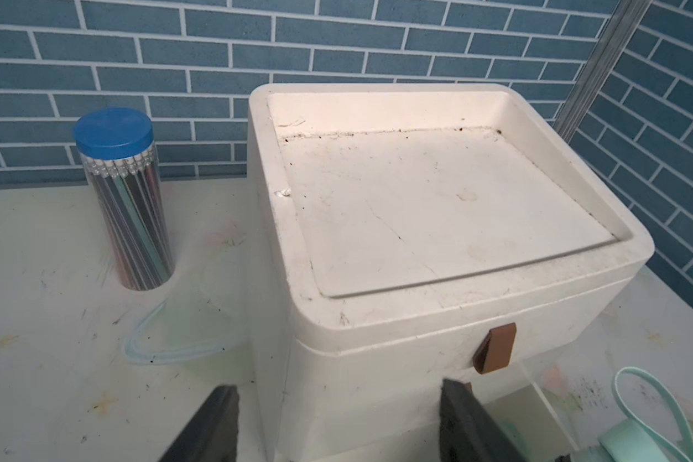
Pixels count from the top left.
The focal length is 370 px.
[request] What is the forward (approach-axis) distance from the jaw tips to the brown handle?
[reply] roughly 4.2 inches
[request] Looking at the image, is the blue-lidded pencil tube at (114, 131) situated on the gripper's left or right?
[reply] left
[request] Relative to my fingertips, how far to the side is the brown handle?
[reply] right: 4.0 inches
[request] Find the distance between the blue-lidded pencil tube and the camera.
[reply] roughly 13.9 inches
